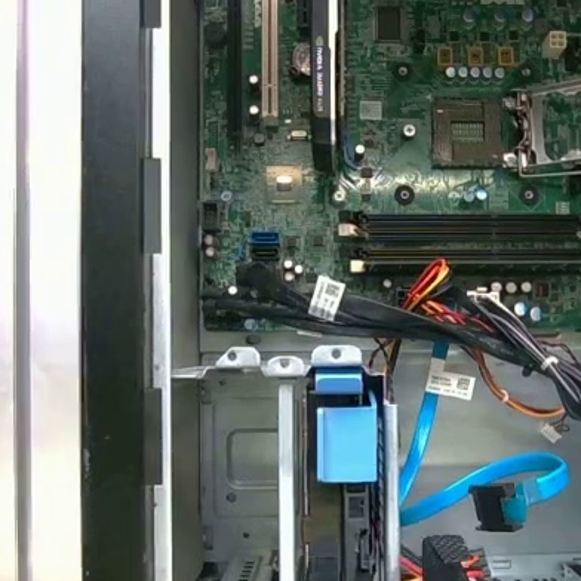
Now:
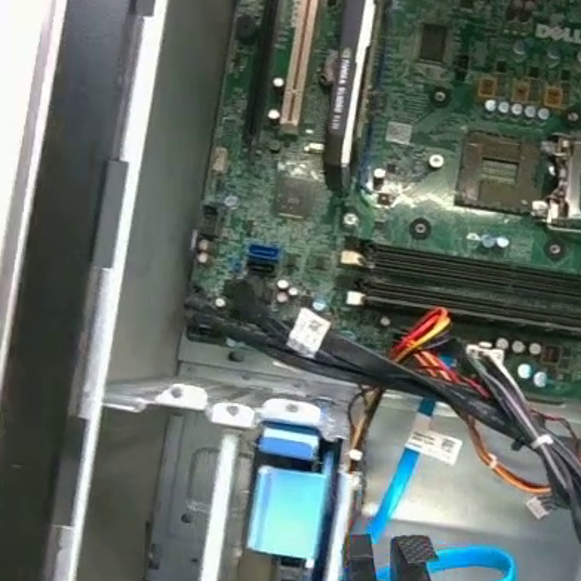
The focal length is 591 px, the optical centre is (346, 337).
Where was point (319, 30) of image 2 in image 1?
[281, 26]
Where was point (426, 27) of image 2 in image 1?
[380, 10]
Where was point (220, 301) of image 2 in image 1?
[232, 289]
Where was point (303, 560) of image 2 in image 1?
[367, 485]
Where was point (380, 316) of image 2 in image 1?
[381, 280]
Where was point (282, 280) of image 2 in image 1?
[287, 261]
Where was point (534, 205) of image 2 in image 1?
[504, 157]
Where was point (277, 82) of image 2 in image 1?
[253, 79]
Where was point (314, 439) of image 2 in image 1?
[359, 377]
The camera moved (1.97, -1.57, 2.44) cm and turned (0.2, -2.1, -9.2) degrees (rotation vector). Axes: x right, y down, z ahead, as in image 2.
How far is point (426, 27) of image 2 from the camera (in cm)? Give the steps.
In image 1: (380, 10)
Lens distortion: small
Without the rotation = (380, 10) rotated by (-0.2, 2.1, 9.2) degrees = (453, 23)
Parallax in x = 453 − 426 = 27 px
Pixels from centre = 453 − 346 = 107 px
Depth = (focal length × move right − pixels from centre × move ahead) ÷ parallax = (591 × 1.97 − 107 × 2.44) ÷ 27 = (1164.27 − 261.08) ÷ 27 = 903.19 ÷ 27 = 33.5 cm
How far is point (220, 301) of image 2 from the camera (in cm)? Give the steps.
In image 1: (232, 289)
Lens distortion: small
Without the rotation = (232, 289) rotated by (-0.2, 2.1, 9.2) degrees = (263, 276)
Parallax in x = 263 − 220 = 43 px
Pixels from centre = 263 − 346 = -83 px
Depth = (focal length × move right − pixels from centre × move ahead) ÷ parallax = (591 × 1.97 − (-83) × 2.44) ÷ 43 = (1164.27 − (-202.52)) ÷ 43 = 1366.79 ÷ 43 = 31.8 cm
